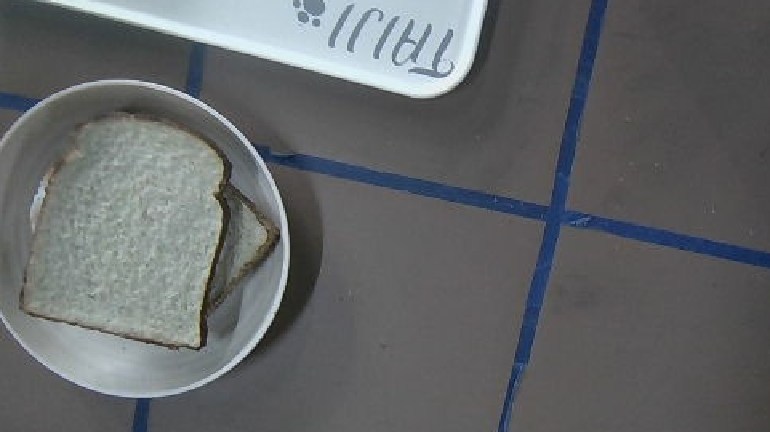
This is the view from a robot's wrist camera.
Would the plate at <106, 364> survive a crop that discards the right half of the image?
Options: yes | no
yes
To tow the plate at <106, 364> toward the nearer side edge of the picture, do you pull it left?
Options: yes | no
yes
